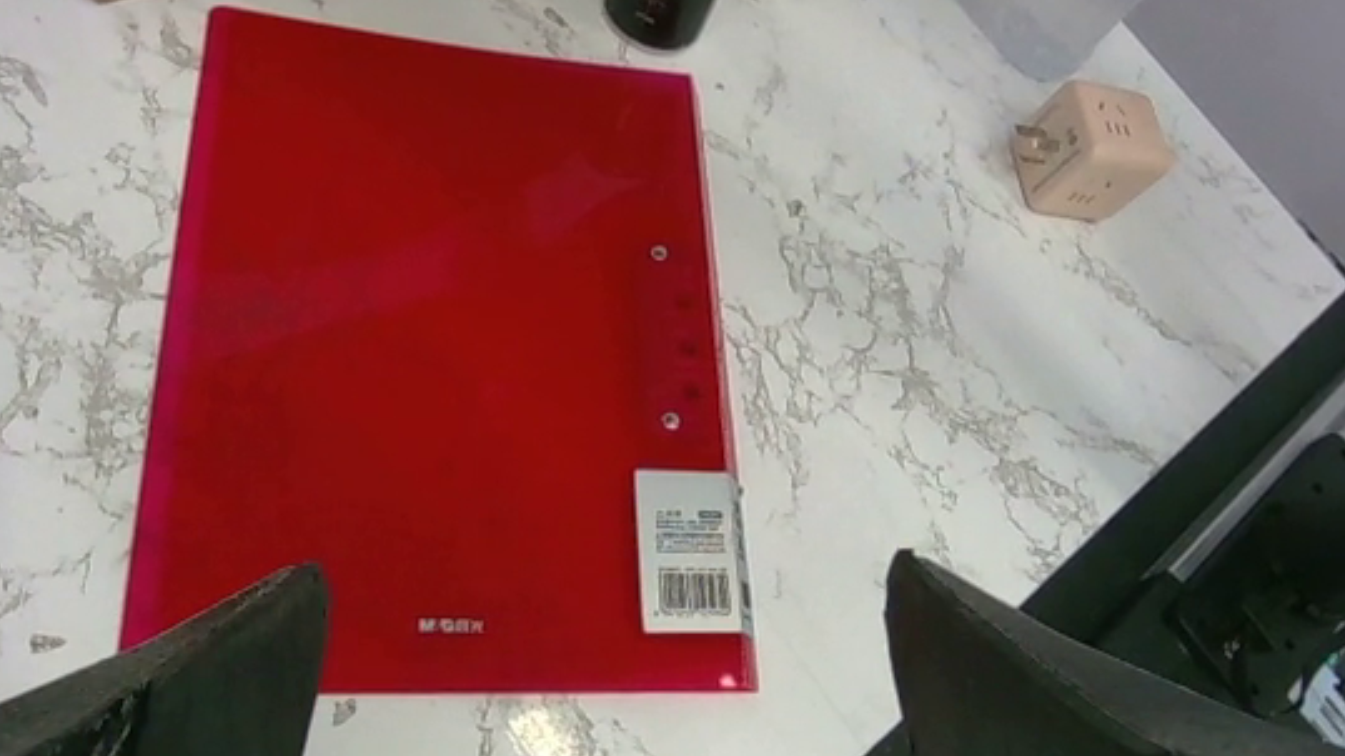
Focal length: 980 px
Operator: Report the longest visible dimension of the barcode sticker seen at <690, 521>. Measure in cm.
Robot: Around 6.9 centimetres.
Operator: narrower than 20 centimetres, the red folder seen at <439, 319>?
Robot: No.
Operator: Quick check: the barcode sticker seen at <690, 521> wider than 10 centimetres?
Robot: No.
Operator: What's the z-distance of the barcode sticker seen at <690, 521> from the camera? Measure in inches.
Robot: Around 16.4 inches.
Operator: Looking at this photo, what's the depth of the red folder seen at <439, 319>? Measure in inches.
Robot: Around 16.8 inches.
